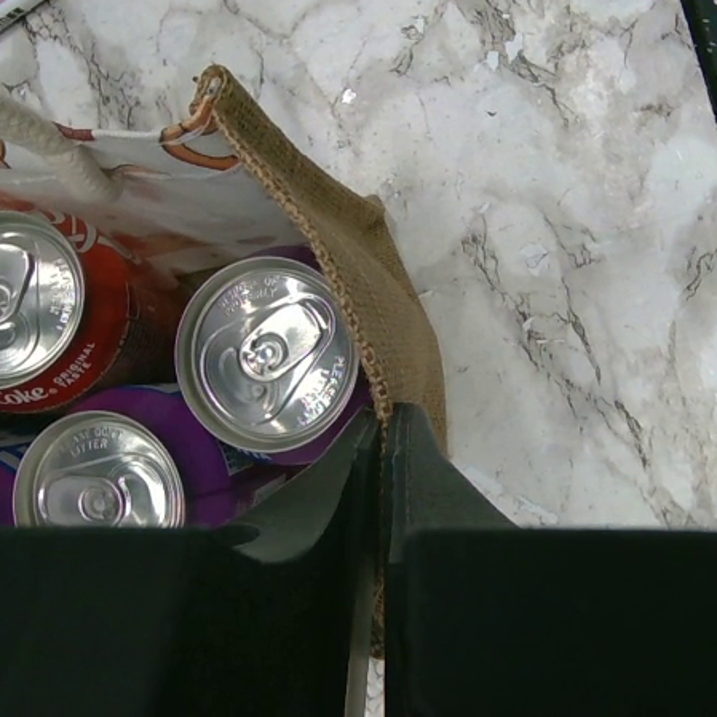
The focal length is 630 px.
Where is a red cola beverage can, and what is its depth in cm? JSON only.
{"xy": [27, 310], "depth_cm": 18.2}
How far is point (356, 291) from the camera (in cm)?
15.1
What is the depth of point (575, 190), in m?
0.273
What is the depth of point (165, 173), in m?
0.159
